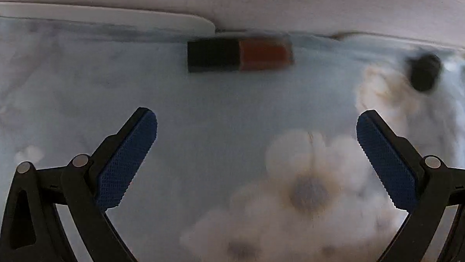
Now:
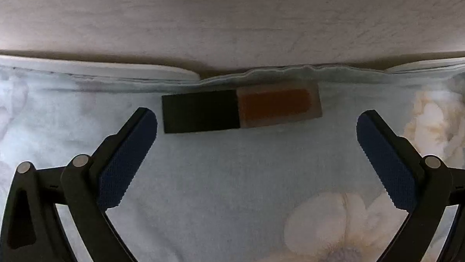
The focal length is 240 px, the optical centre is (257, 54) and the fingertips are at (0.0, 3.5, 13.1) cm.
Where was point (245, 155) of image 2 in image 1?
[240, 92]
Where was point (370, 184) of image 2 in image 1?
[329, 126]
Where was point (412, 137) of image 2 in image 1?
[362, 98]
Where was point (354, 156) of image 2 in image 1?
[317, 103]
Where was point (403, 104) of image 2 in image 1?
[354, 71]
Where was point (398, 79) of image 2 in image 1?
[349, 50]
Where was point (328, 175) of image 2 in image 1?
[298, 115]
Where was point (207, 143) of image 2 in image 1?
[213, 79]
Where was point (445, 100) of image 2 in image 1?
[389, 74]
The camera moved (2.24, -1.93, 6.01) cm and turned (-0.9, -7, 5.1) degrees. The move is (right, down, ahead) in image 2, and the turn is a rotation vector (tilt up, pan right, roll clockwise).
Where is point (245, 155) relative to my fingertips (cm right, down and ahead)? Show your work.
In image 1: (240, 92)
Lens distortion: too large to triangulate
Depth by eye ~ 11.1 cm
Right of the camera ~ -0.6 cm
Down from the camera ~ 5.0 cm
From the fingertips = (right, down, depth) - fingertips = (-0.6, 5.0, 11.1) - (0.0, 3.5, 13.1) = (-0.6, 1.5, -2.0) cm
Would the fingertips close on that exact spot? yes
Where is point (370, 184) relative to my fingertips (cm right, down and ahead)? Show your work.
In image 1: (329, 126)
Lens distortion: too large to triangulate
Depth by eye ~ 11.2 cm
Right of the camera ~ 6.5 cm
Down from the camera ~ 7.5 cm
From the fingertips = (right, down, depth) - fingertips = (6.5, 7.5, 11.2) - (0.0, 3.5, 13.1) = (6.5, 4.0, -1.9) cm
Would the fingertips close on that exact spot? no
